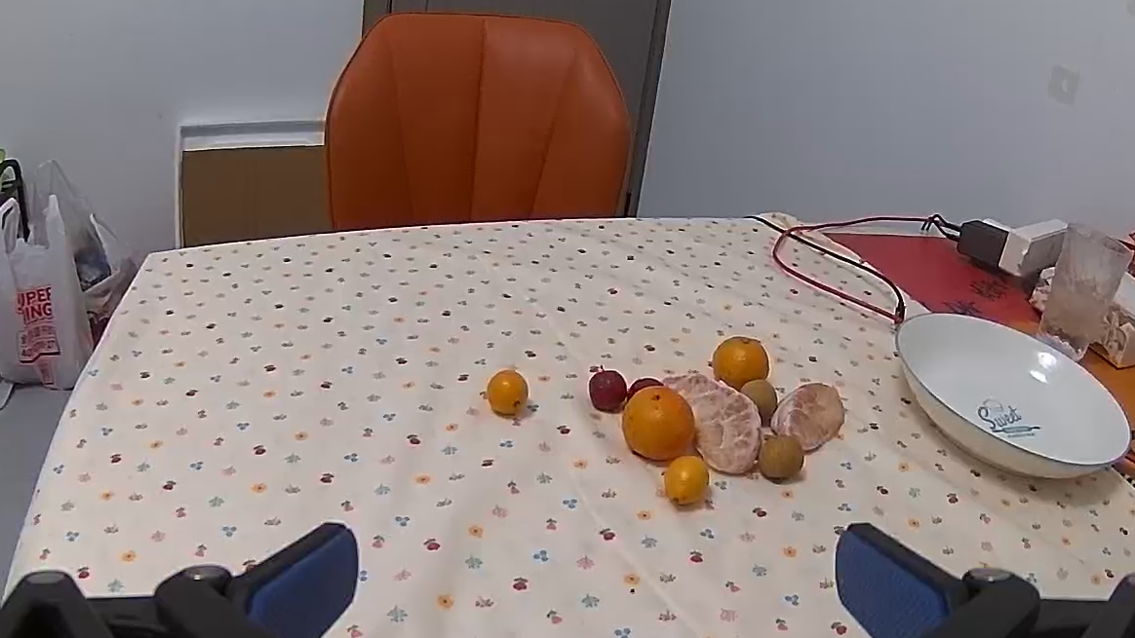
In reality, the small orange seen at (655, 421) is 4.2 cm wide.
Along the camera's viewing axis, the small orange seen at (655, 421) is 41.0 cm out.
